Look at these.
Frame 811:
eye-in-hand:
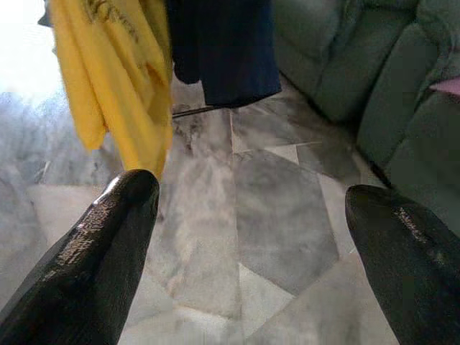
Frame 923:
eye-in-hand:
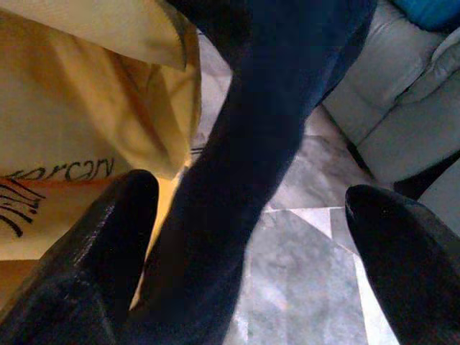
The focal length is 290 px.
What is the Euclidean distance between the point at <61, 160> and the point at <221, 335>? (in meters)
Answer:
0.092m
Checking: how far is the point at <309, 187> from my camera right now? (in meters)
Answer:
0.945m
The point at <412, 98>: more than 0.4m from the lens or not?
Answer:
yes
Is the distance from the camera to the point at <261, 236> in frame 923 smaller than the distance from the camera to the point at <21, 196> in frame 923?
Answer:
no
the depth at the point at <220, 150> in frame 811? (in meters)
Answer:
1.090m
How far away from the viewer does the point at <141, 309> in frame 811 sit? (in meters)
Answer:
0.717m
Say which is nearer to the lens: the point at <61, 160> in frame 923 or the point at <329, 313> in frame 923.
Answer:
the point at <61, 160> in frame 923
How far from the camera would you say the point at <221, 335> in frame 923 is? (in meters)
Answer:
0.085m
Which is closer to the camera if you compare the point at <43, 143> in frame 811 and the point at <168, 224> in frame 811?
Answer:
the point at <168, 224> in frame 811
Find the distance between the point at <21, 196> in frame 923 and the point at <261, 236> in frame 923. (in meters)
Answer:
0.751m
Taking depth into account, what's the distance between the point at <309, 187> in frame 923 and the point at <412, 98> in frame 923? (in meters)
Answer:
0.384m
